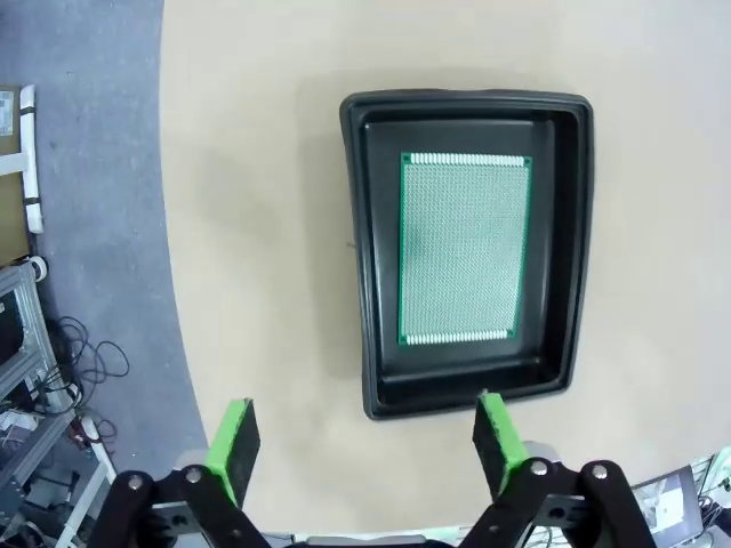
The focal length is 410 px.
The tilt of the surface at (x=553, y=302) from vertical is 15°.
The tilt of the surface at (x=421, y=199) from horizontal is 2°.
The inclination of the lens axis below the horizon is 71°.
